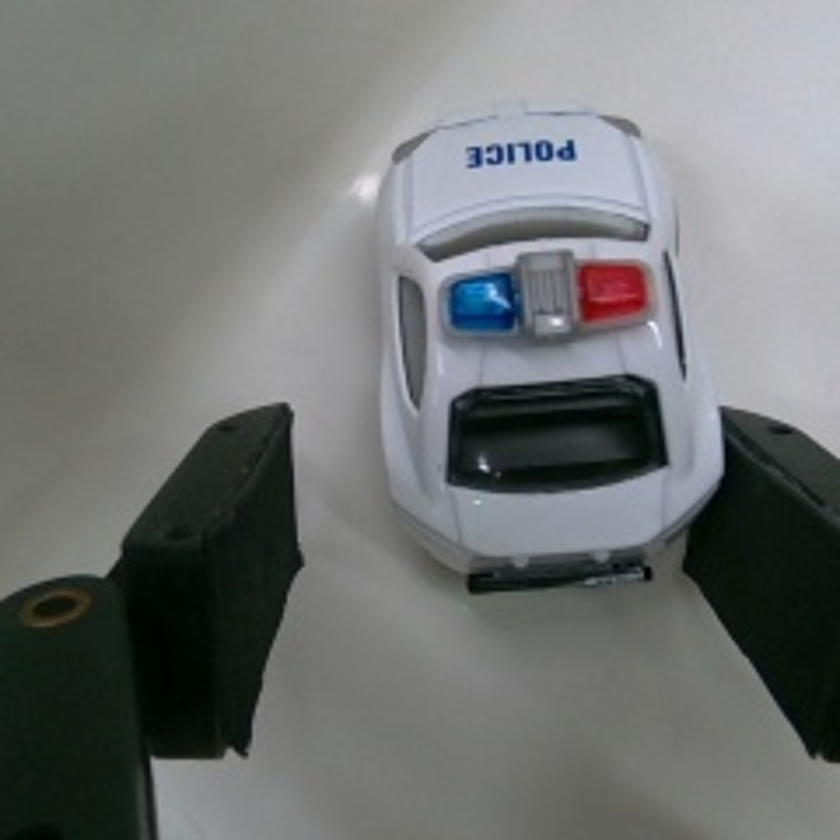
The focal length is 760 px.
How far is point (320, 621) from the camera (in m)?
0.114
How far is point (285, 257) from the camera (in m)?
0.120
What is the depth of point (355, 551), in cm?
11.5
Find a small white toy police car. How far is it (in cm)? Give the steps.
Position in the image: (547, 393)
Edges: (384, 354), (695, 334)
Apparent size = sqrt((695 - 384)^2 + (354 - 334)^2) = 312 px
Actual size ≈ 3.4 cm
Distance from the camera = focal length * actual size / apparent size = 760 * 3.4 / 312 = 8.3 cm
